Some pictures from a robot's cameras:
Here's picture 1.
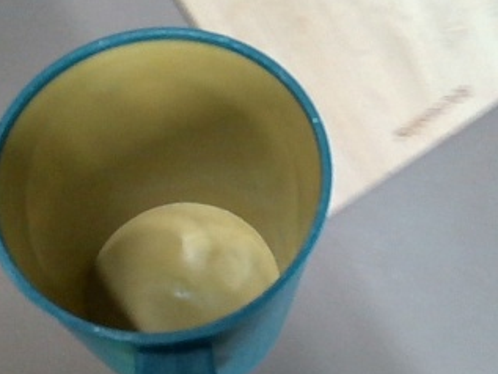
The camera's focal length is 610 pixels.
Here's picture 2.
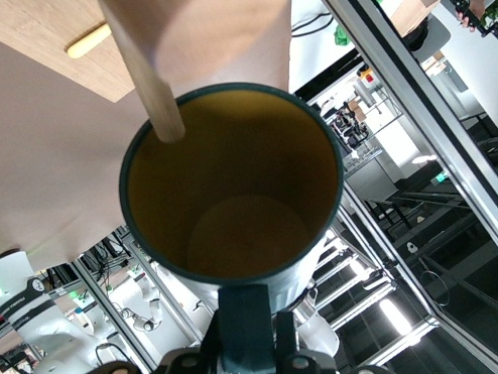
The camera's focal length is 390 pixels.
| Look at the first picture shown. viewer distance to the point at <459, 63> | 490 mm. |
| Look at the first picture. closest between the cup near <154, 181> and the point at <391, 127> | The cup near <154, 181>. |
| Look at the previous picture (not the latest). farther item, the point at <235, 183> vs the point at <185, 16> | The point at <185, 16>. |
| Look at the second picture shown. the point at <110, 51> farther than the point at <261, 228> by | 353 mm. |
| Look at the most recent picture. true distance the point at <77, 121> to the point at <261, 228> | 599 mm. |
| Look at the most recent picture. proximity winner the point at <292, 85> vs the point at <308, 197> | The point at <308, 197>. |
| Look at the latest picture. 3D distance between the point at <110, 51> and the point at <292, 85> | 1056 mm. |
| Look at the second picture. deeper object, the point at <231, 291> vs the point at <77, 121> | The point at <77, 121>. |
